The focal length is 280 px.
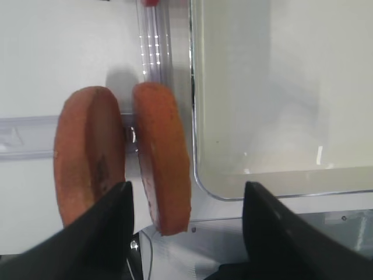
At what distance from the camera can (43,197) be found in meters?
0.244

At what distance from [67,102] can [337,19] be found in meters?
0.193

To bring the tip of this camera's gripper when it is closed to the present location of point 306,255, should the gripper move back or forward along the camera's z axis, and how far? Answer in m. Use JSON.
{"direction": "back", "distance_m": 0.053}

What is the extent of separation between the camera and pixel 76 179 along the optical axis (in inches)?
5.21

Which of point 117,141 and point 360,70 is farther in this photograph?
point 360,70

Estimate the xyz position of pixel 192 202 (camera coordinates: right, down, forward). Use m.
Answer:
(0.005, 0.068, 0.258)

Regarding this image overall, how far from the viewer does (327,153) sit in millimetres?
246

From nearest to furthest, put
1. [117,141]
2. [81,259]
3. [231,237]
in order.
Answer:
[81,259], [117,141], [231,237]

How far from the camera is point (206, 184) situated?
24.0cm

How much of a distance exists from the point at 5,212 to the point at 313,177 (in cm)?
26.5

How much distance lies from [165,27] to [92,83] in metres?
0.068

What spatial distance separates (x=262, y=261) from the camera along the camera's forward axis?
0.314 feet

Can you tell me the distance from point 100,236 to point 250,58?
0.573ft

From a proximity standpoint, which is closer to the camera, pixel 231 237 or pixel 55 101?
pixel 55 101

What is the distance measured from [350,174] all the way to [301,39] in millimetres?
124

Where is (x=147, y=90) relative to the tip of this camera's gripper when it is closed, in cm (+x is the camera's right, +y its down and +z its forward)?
(-2.2, -4.8, 3.4)

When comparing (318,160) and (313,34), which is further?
(318,160)

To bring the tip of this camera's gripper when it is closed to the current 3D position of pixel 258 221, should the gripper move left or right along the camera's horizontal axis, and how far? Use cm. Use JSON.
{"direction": "right", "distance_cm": 2.4}

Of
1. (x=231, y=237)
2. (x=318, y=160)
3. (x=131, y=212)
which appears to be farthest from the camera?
(x=231, y=237)

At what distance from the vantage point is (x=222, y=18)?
205 mm

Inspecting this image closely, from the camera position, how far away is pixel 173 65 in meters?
0.214

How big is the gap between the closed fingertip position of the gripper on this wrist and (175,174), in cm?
1.8

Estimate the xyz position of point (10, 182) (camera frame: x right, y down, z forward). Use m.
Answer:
(-0.146, 0.046, 0.238)

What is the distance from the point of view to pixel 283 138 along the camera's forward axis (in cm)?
24.0

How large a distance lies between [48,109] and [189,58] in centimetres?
11.4

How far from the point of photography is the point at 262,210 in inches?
3.69

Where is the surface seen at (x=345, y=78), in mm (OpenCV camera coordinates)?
(123, -37, 224)
